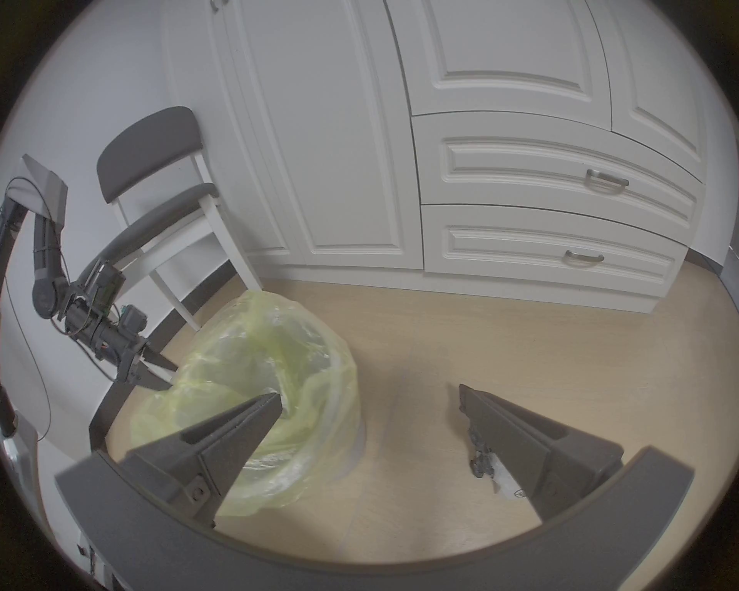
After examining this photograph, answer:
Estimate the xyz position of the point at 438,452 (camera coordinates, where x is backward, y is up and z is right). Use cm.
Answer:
(-27.4, -26.5, 11.8)

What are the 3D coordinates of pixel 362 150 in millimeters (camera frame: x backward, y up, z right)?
(-365, 307, -15)

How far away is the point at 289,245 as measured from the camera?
0.640 metres

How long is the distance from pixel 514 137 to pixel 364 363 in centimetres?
54.9

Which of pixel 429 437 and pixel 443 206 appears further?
pixel 443 206

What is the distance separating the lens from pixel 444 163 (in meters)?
0.328

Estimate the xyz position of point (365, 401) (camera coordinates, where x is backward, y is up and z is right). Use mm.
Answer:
(-378, -215, -9)

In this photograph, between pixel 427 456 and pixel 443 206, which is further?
pixel 443 206

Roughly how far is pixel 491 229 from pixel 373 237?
11.29 inches

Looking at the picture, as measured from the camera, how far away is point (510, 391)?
0.318 m

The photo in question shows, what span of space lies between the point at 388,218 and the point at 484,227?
22.1 cm

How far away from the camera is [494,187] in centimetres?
32.1

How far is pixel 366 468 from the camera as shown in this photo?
27.7cm

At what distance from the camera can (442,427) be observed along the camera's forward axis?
0.305 meters

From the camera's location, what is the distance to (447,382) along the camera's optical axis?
1.212ft

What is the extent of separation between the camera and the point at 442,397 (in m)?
0.349

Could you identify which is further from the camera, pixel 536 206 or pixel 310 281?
pixel 310 281

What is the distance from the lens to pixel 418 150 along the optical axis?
329mm

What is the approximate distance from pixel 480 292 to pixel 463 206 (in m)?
0.254

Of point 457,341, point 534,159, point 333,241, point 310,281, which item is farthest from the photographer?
point 310,281

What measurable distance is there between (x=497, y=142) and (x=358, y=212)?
1.111 feet

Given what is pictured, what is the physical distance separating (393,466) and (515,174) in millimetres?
565

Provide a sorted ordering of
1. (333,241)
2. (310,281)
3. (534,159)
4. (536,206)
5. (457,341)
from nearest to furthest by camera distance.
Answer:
(534,159) < (536,206) < (457,341) < (333,241) < (310,281)
